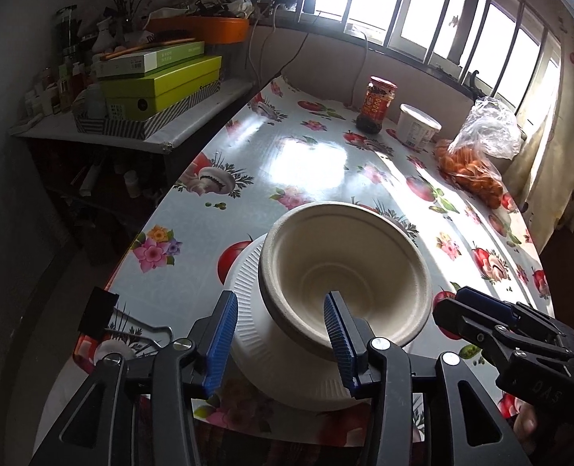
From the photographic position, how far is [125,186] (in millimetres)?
639

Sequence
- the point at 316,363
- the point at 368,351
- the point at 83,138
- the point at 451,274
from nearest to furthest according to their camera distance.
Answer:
the point at 368,351
the point at 316,363
the point at 451,274
the point at 83,138

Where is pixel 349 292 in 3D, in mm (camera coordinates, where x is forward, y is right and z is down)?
(203, 54, 51)

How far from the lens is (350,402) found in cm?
14.5

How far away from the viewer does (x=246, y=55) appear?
61.0 cm

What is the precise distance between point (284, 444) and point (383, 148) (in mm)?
539

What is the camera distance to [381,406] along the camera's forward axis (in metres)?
0.05

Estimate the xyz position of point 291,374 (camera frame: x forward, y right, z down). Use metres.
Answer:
(0.155, 0.004, 0.102)

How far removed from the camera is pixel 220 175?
1.051 feet

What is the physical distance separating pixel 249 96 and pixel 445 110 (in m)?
0.65

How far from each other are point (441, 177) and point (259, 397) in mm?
555

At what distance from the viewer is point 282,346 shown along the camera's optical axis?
17.3cm

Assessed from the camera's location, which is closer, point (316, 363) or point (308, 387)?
point (308, 387)

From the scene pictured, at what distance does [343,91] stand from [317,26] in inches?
9.07

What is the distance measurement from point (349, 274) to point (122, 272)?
0.722 feet

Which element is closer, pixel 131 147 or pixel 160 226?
pixel 160 226

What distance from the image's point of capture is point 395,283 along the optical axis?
0.19 metres

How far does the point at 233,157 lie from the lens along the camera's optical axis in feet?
1.16

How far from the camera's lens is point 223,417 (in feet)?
0.47

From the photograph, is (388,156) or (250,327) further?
(388,156)

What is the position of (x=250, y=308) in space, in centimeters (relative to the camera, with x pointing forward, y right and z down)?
(18.8, -2.9, 6.0)

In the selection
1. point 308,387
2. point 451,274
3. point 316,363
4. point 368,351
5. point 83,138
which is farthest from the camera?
point 83,138
